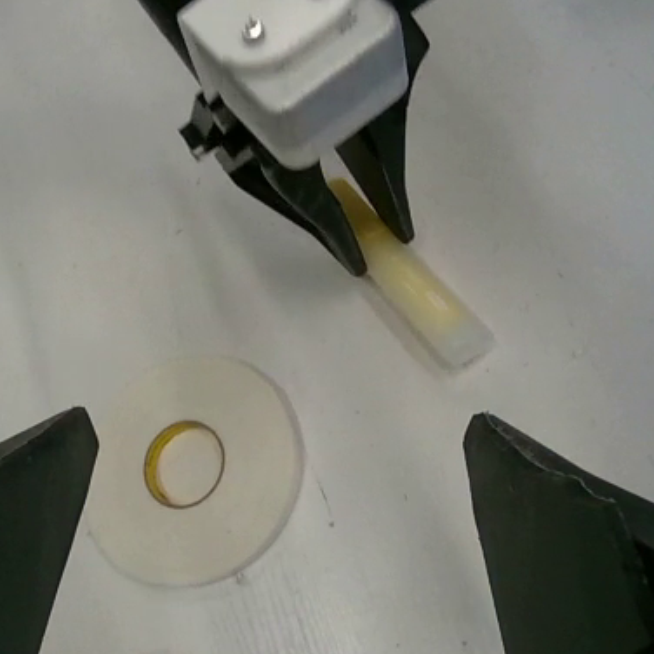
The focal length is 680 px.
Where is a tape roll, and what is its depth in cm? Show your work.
Location: (263, 484)
Edge pixels: (180, 586), (217, 356)
Size in pixels = √((217 − 180)² + (586 − 356)²) = 233 px
Actual size ≈ 10.9 cm
Distance from the camera = focal length × actual size ÷ size in pixels = 680 × 10.9 ÷ 233 = 31.8 cm
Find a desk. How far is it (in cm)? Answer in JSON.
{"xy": [585, 186], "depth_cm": 32.8}
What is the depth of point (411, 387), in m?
0.316
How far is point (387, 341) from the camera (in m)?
0.327
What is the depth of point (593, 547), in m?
0.087
